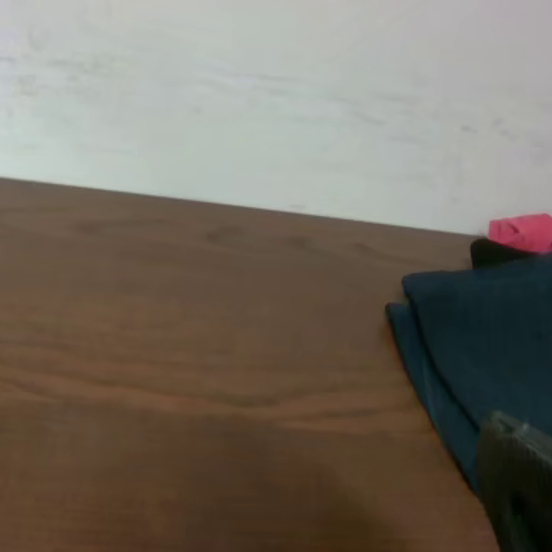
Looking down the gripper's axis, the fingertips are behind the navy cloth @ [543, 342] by 25 centimeters.
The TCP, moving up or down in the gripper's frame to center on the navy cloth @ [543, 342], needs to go 13 centimeters down.
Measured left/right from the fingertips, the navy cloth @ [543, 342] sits 24 centimeters right.
